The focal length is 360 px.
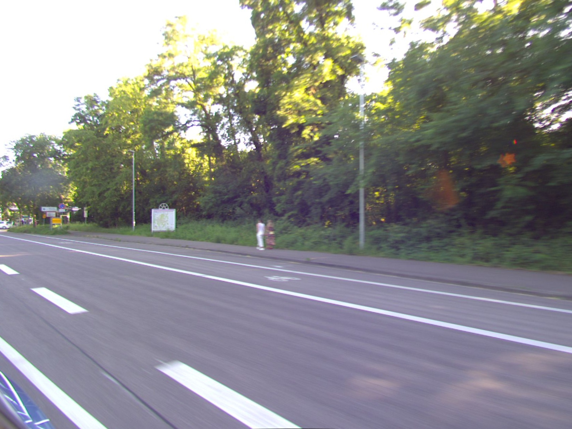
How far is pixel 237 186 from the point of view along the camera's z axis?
102 ft

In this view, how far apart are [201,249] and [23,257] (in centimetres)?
820

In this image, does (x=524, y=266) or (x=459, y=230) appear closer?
(x=524, y=266)

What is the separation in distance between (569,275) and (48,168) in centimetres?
5042

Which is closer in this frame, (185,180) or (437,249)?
(437,249)

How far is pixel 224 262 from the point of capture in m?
13.9

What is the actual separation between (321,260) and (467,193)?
22.0 feet

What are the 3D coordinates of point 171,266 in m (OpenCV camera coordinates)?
(-3.88, 1.74, 12.28)

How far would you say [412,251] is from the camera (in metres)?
14.1

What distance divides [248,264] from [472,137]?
8.79m

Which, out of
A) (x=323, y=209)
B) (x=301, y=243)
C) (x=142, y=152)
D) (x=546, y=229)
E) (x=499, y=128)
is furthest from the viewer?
(x=142, y=152)

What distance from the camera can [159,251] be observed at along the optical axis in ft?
65.4

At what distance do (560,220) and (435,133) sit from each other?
674cm

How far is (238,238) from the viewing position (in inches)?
941

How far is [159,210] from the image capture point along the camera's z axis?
131ft

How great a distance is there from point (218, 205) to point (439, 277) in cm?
2589

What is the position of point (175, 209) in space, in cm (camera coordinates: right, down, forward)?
(-1182, -55, 3861)

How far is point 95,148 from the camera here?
46.0 meters

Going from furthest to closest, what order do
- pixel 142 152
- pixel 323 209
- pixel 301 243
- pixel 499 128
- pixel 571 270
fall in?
1. pixel 142 152
2. pixel 323 209
3. pixel 301 243
4. pixel 499 128
5. pixel 571 270

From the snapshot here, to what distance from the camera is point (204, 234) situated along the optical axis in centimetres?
2735

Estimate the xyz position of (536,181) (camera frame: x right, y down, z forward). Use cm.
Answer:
(922, -116, 1286)

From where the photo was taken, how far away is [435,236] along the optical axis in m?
14.0

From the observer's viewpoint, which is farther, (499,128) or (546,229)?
(546,229)
